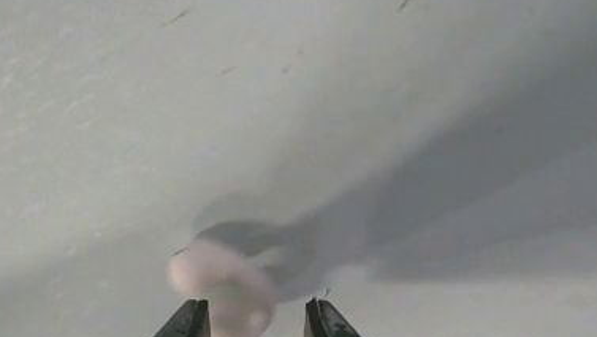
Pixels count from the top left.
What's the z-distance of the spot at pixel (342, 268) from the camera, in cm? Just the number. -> 15.6
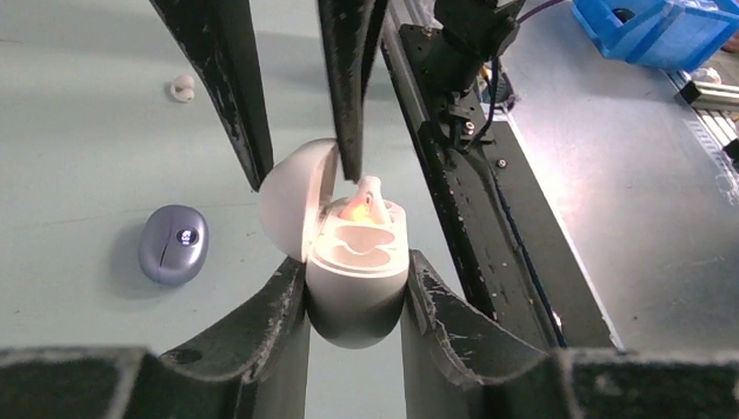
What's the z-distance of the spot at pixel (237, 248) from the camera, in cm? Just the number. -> 41.2
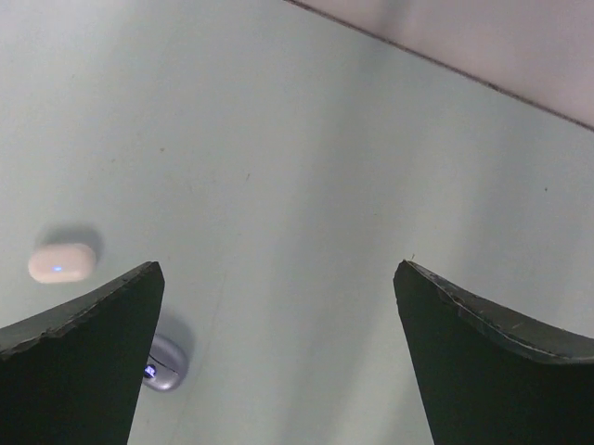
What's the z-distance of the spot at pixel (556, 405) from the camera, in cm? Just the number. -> 6.5
